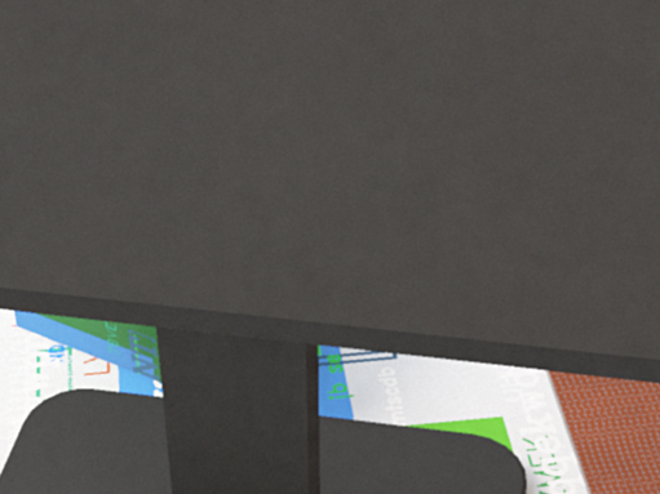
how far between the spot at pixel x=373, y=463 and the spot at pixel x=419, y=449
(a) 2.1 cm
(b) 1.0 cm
(a) 2.1 cm

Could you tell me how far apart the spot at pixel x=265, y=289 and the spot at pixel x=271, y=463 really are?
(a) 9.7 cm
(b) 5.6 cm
(a) 9.7 cm

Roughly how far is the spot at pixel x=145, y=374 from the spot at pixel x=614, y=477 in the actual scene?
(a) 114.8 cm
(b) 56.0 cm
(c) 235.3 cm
(a) 114.8 cm

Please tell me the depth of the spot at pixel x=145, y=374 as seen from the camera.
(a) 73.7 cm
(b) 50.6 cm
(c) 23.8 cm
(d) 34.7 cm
(a) 73.7 cm

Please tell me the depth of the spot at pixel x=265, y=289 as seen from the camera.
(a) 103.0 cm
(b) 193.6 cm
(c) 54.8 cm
(c) 54.8 cm

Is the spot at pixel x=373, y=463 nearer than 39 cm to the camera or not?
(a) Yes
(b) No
(b) No

